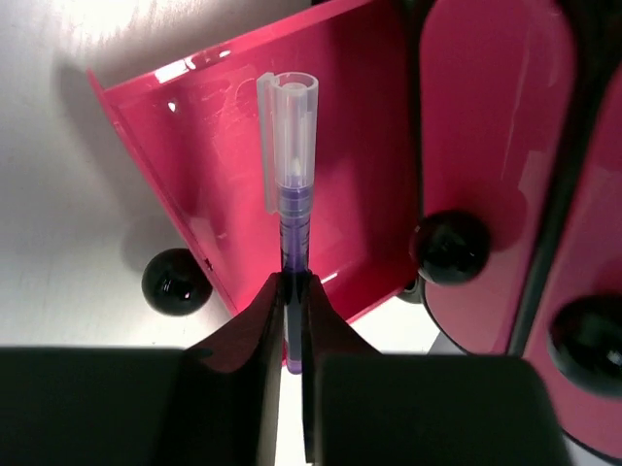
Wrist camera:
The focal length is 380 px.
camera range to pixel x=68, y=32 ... 12.4 centimetres
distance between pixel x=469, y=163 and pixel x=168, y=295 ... 12.9 centimetres
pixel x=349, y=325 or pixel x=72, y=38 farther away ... pixel x=72, y=38
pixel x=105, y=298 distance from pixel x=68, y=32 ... 11.2 centimetres
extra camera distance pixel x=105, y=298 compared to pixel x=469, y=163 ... 4.6 centimetres
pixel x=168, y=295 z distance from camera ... 15.9 centimetres
